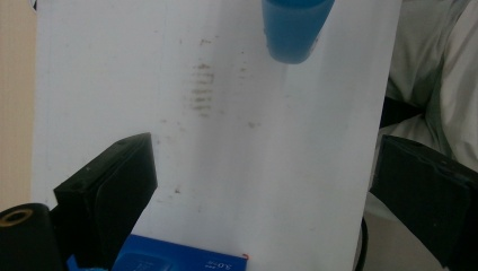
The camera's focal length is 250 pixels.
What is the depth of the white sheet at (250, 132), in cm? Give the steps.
Real size ≈ 49.7 cm
Edges: (35, 125), (376, 137)
Apparent size = √((376 - 35)² + (137 - 125)²) = 341 px
Depth = focal length · real size / apparent size = 250 · 49.7 / 341 = 36.4 cm
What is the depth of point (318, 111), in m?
0.319
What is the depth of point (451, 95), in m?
0.377
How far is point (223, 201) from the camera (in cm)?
34.6
